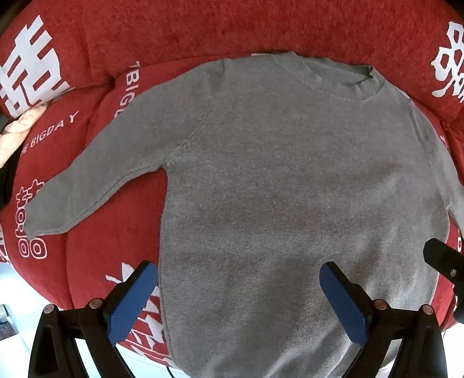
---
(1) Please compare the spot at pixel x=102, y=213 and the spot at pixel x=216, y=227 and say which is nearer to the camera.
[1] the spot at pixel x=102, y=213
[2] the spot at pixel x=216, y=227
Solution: 2
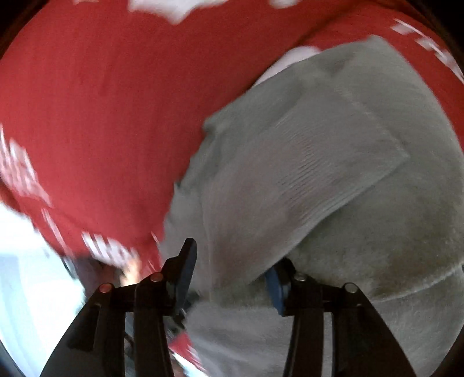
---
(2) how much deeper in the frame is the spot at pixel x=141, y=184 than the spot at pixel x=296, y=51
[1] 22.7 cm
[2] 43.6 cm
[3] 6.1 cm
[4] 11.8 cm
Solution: 4
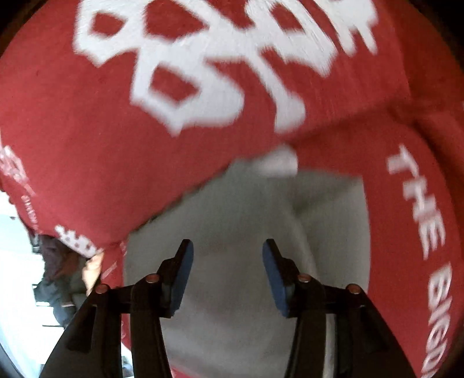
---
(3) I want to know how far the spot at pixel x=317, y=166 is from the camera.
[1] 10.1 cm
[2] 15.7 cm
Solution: 2
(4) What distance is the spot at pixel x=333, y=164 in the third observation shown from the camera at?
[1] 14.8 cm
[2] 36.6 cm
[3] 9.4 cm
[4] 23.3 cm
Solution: 1
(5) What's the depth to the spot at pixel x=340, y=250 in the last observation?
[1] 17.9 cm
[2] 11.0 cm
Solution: 2
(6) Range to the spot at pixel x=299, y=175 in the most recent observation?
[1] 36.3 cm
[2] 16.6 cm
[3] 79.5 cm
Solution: 2
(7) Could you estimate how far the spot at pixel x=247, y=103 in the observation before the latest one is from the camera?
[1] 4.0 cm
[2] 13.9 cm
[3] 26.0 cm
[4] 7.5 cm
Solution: 2
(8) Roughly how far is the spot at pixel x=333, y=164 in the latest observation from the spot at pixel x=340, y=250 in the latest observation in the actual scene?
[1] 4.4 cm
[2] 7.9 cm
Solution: 2
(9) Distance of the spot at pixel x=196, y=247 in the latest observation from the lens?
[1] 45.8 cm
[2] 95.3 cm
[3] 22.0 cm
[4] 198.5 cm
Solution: 3
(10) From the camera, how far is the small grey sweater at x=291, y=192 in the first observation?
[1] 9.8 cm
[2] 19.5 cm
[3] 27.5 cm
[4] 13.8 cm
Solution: 2
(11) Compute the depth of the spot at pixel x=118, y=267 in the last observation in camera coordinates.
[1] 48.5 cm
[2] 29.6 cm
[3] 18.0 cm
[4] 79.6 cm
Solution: 1
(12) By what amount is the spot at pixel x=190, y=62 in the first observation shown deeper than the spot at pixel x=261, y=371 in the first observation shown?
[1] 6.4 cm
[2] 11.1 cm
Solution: 2
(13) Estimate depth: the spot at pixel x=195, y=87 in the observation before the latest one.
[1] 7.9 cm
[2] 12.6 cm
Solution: 2
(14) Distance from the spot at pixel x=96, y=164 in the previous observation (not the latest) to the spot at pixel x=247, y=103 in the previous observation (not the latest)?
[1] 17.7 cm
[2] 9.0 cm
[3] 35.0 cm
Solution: 1
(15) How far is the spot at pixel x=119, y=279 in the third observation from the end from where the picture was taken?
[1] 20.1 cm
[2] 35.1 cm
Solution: 1
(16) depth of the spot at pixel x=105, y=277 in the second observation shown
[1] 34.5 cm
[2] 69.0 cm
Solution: 2
